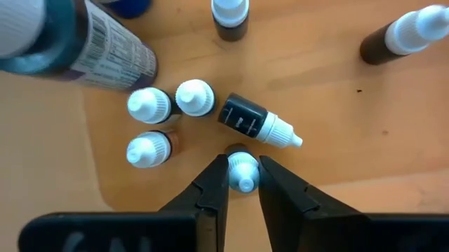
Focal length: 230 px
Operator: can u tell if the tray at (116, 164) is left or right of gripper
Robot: The answer is left.
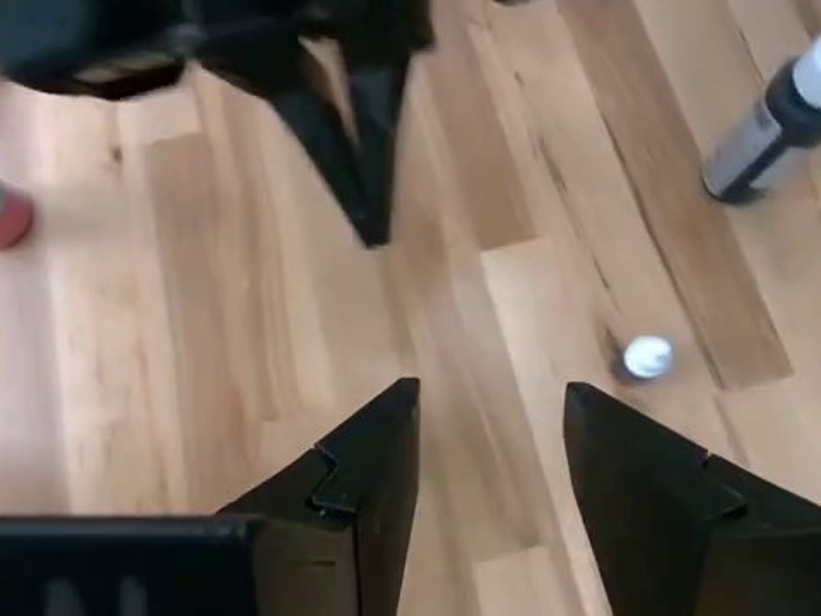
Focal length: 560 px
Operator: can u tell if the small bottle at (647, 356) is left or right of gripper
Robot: The answer is right.
